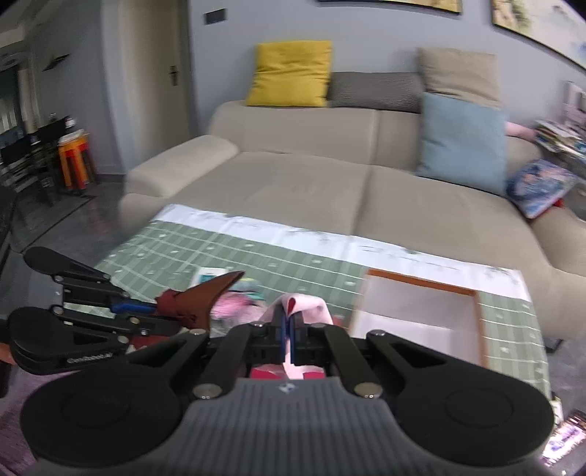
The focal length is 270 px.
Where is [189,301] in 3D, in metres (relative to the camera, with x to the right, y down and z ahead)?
(-0.078, 0.042, 0.201)

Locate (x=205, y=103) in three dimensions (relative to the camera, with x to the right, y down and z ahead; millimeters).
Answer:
(-572, -978, 1629)

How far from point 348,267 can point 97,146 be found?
2859mm

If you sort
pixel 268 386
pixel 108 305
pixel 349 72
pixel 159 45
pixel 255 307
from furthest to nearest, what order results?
pixel 159 45
pixel 349 72
pixel 255 307
pixel 108 305
pixel 268 386

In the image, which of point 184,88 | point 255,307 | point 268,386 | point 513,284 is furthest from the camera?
point 184,88

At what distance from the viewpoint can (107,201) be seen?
2.035 meters

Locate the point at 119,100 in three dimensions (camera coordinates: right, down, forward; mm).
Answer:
(-1562, -1345, 1899)

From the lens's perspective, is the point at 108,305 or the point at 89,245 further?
the point at 89,245

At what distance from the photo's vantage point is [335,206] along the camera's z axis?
872mm

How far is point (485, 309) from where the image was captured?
49.0 cm

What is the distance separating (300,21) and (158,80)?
1932mm

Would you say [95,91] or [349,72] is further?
[95,91]

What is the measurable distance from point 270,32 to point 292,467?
5.723ft

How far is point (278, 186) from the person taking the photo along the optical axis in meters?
1.008

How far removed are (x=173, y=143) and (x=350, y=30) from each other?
237.1 centimetres

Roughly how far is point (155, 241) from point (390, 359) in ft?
2.630

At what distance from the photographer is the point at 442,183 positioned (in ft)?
3.221

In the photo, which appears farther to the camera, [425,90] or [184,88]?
[184,88]

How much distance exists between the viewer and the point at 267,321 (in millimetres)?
139

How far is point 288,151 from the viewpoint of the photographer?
1.354 metres

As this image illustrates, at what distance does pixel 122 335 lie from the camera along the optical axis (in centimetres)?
14.7

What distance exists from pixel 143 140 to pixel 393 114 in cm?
236.2

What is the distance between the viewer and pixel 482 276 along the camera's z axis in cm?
57.4
